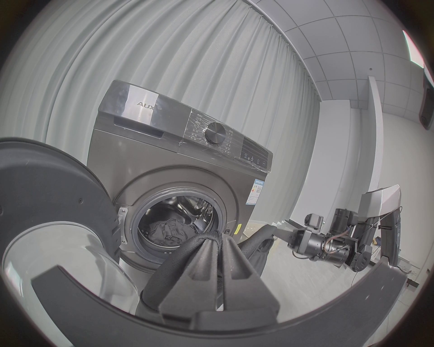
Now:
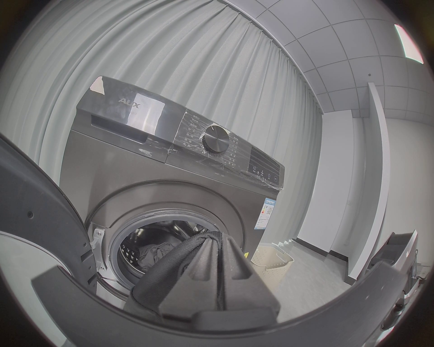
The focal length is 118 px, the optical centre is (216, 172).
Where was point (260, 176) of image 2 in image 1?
[250, 161]
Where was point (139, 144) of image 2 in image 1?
[156, 138]
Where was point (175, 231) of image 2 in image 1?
[179, 209]
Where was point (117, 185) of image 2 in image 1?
[139, 171]
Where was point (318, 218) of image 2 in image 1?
[309, 201]
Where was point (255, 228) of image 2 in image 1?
[247, 203]
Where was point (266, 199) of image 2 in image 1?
[256, 180]
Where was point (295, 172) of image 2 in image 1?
[288, 157]
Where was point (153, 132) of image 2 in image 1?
[166, 129]
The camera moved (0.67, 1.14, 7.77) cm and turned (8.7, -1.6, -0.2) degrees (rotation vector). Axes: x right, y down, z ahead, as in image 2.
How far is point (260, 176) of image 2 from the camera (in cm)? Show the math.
Match in image 1: (250, 161)
Lens distortion: small
Without the rotation = (250, 161) rotated by (-8.7, 1.6, 0.2) degrees = (254, 179)
Disparity in x = 254 - 260 = -6 px, too small to triangulate
Depth ≈ 32.2 cm
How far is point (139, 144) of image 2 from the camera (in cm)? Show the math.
Match in image 1: (156, 138)
Lens distortion: too large to triangulate
Depth ≈ 18.9 cm
